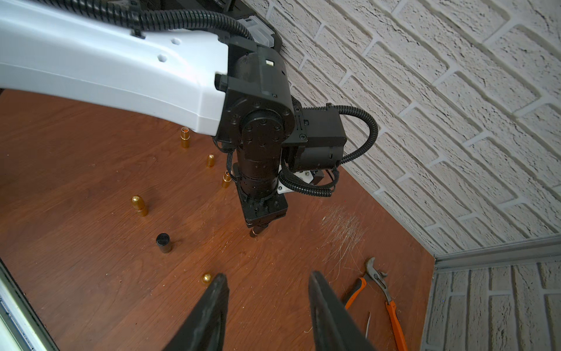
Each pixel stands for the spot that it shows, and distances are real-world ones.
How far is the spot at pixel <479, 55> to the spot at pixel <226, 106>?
52.0 centimetres
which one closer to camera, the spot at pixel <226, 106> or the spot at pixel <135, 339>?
the spot at pixel <226, 106>
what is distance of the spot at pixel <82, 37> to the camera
11.0 centimetres
